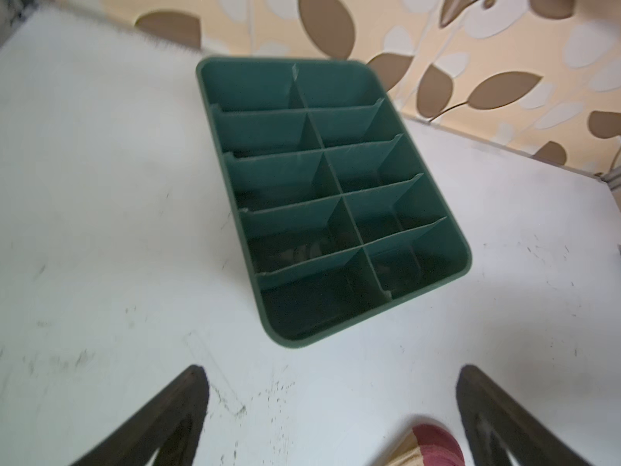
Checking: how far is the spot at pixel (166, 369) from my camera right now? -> 252 mm
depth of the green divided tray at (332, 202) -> 293 mm
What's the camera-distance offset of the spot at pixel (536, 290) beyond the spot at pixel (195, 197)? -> 58 mm
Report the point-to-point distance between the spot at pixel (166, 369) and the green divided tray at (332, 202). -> 221 mm
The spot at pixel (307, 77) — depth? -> 350 mm
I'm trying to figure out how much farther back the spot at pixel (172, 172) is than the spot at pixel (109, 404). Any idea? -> 96 mm
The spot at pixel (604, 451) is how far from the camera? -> 303 mm
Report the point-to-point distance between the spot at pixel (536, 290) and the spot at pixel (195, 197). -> 514 mm
